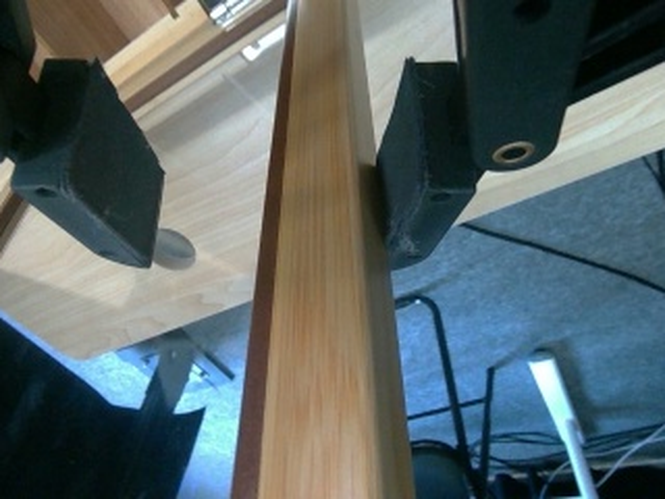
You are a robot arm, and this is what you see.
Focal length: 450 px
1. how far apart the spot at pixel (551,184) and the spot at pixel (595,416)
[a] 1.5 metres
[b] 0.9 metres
a
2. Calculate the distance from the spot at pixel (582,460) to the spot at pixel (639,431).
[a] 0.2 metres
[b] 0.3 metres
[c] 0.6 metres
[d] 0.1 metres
b
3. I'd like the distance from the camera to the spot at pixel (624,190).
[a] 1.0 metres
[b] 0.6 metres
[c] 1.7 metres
a
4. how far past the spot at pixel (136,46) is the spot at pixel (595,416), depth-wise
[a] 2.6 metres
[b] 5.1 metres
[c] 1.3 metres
c
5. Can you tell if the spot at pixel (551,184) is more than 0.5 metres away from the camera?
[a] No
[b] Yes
a
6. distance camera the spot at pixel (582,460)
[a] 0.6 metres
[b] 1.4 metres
b
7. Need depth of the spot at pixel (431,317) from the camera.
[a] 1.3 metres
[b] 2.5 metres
a
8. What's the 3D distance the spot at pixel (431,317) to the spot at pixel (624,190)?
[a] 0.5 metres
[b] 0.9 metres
a
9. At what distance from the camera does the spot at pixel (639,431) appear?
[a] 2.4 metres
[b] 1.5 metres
b
